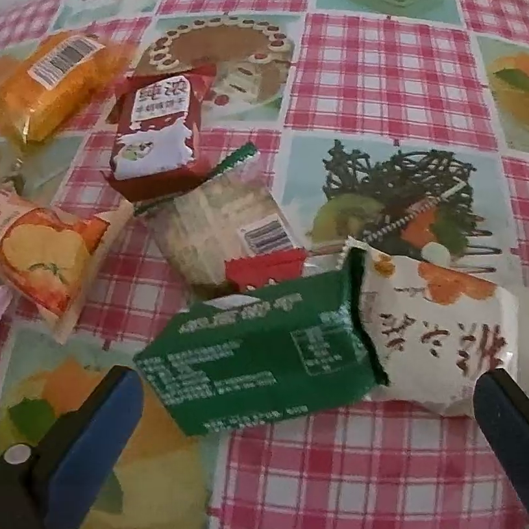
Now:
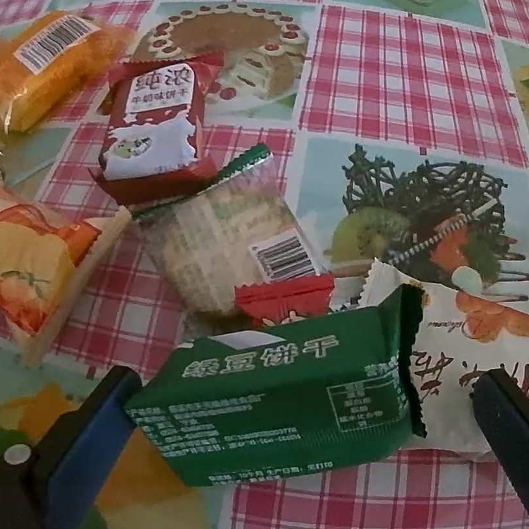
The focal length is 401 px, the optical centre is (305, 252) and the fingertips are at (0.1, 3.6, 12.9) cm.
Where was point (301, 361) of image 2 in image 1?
[272, 314]
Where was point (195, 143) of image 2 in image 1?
[192, 145]
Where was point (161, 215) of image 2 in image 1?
[164, 208]
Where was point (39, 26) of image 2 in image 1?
[50, 47]
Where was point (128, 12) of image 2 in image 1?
[129, 28]
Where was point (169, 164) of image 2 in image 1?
[169, 164]
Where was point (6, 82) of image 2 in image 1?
[22, 97]
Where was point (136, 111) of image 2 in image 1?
[140, 119]
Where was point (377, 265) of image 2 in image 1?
[350, 242]
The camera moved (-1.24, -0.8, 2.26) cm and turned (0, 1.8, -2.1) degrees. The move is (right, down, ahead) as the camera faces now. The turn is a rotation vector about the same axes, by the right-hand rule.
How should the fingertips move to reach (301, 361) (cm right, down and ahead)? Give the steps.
Match in image 1: (272, 314)
Lens distortion: small
Without the rotation = (272, 314) rotated by (0, -1.8, 2.1) degrees = (257, 313)
Disparity in y = 313 − 361 = -48 px
Pixels from centre = 313 − 252 = 61 px
Depth = (focal length × move down − pixels from centre × move ahead) ÷ disparity = (401 × (-0.8) − 61 × 2.26) ÷ (-48) = (-320.8 − 137.86) ÷ (-48) = -458.66 ÷ (-48) = 9.6 cm
Right of the camera = (x − centre x) × depth ÷ focal length = (301 − 305) × 9.6 ÷ 401 = -0.1 cm
Down from the camera = (y − centre y) × depth ÷ focal length = (361 − 252) × 9.6 ÷ 401 = 2.6 cm
Offset = (right, down, depth) − fingertips = (-0.1, 2.6, 9.6) − (0.1, 3.6, 12.9) = (-0.2, -1.0, -3.3) cm
If I closed now, would that point be between the fingertips? no
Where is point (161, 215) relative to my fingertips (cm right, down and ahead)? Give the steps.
Match in image 1: (164, 208)
Lens distortion: too large to triangulate
Estimated depth ≈ 13.9 cm
Right of the camera ≈ -5.2 cm
Down from the camera ≈ -1.3 cm
Offset = (right, down, depth) − fingertips = (-5.2, -1.3, 13.9) − (0.1, 3.6, 12.9) = (-5.3, -4.9, 1.0) cm
If I closed now, would that point be between the fingertips? no
